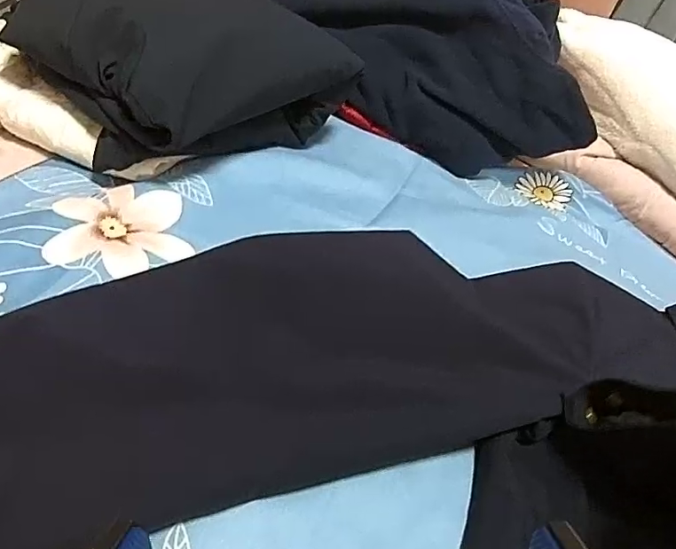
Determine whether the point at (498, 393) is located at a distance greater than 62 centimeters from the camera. No.
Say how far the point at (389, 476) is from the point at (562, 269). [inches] 11.2 inches.
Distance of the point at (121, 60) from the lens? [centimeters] 35.2 centimeters.
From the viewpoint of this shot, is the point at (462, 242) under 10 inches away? No.
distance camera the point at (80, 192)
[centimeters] 36.5 centimeters.
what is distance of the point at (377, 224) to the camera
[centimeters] 44.5 centimeters.
